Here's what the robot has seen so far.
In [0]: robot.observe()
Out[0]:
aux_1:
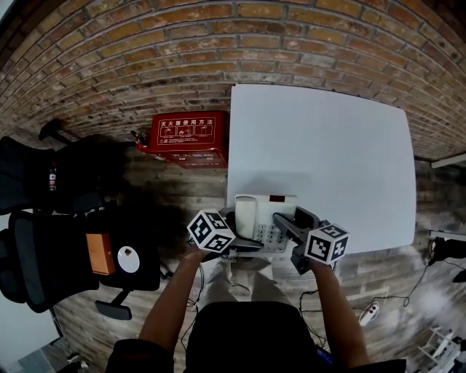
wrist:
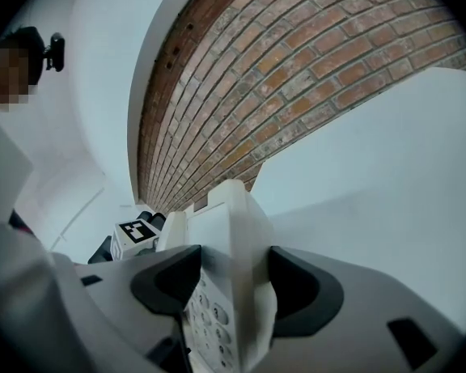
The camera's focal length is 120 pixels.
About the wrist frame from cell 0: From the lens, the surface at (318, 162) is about 0.251 meters away.
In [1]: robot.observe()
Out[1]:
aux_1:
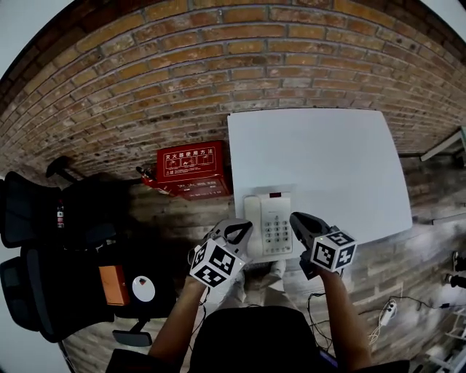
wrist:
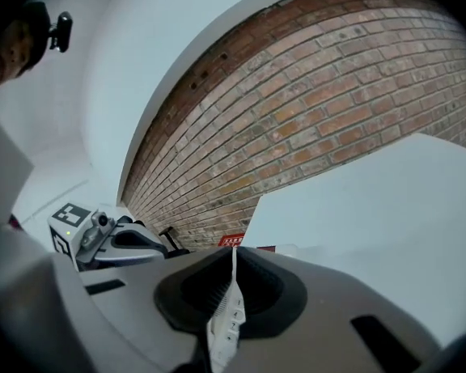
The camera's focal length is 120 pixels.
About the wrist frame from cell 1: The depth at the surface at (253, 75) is 0.376 meters.
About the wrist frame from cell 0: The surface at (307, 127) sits 0.367 meters from the camera.
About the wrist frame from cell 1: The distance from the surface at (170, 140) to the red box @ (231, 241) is 0.749 meters.
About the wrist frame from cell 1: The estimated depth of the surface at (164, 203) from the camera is 1.057 meters.
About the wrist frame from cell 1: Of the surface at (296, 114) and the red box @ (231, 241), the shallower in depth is the surface at (296, 114).
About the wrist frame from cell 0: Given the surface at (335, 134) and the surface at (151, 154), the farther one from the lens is the surface at (151, 154).
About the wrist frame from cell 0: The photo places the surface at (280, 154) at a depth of 0.441 meters.
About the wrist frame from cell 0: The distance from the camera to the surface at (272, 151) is 0.486 meters.
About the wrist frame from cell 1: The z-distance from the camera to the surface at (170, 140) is 0.691 meters.
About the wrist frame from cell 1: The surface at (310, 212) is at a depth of 0.317 meters.
